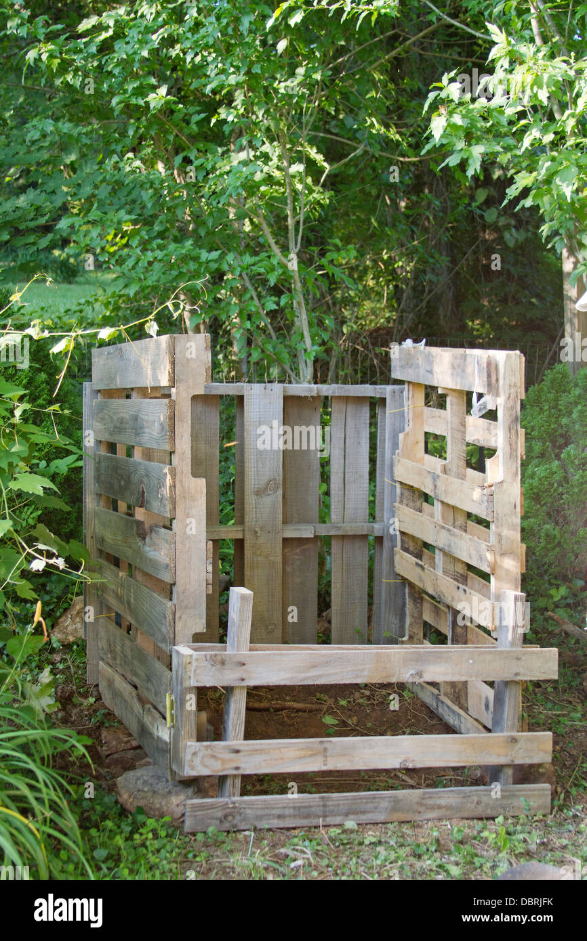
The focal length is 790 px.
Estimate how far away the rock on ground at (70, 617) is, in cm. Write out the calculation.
Edge pixels: (83, 597), (51, 636)
True size ~ 34.1 cm
Apparent size = sqrt((83 - 51)**2 + (636 - 597)**2) = 50 px
Distance = focal length * true size / apparent size = 790 * 34.1 / 50 = 538.8 cm
